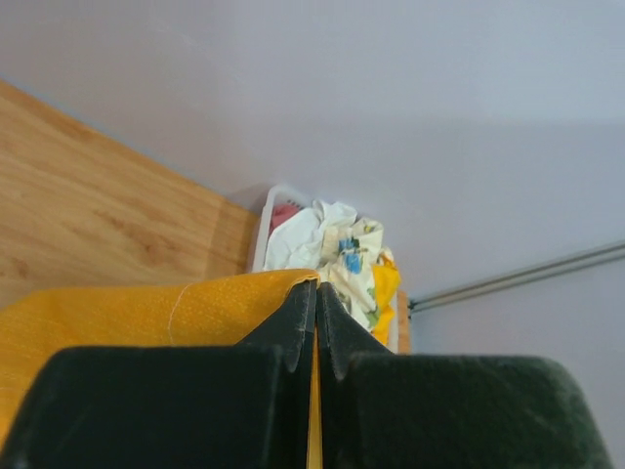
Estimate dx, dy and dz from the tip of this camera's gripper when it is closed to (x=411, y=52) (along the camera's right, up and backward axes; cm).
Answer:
(11.3, 24.2, -30.6)

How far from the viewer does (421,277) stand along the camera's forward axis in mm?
957

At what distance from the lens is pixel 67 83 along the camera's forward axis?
0.518 m

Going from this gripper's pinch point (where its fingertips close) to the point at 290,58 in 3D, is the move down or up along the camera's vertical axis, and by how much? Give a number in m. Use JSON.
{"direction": "up", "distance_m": 0.242}

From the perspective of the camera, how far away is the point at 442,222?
0.753 metres

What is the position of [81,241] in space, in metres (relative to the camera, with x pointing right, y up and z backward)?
(-0.324, -0.005, -0.517)

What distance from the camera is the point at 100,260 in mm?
526

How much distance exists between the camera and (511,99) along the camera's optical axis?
50.5 centimetres

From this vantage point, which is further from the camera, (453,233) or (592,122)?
(453,233)

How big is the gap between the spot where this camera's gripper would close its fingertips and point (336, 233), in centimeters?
54.4

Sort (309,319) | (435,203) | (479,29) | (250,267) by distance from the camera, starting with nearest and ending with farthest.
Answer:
(309,319) → (479,29) → (250,267) → (435,203)

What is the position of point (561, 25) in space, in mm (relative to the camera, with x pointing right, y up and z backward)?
(271, 237, -421)

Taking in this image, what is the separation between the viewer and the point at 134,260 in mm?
559

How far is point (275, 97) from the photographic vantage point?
52.2cm

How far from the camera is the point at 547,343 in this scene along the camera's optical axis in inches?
31.79

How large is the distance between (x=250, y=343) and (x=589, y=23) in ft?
1.735

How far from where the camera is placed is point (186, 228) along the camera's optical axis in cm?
63.8

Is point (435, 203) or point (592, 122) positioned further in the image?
point (435, 203)

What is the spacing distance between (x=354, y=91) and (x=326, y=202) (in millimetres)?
251

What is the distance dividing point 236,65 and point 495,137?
381 millimetres

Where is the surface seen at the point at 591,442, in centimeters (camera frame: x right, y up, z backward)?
(2.1, -1.6, -3.0)

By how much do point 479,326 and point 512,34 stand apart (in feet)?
2.278

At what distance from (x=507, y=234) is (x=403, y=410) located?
0.834 m

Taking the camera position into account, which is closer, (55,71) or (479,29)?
(479,29)

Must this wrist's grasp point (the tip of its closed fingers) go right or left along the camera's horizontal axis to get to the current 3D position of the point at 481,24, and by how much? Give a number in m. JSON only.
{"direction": "right", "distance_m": 0.185}

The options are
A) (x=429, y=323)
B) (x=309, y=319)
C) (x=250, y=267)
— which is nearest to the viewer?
(x=309, y=319)

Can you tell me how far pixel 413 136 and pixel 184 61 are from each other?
1.093 feet
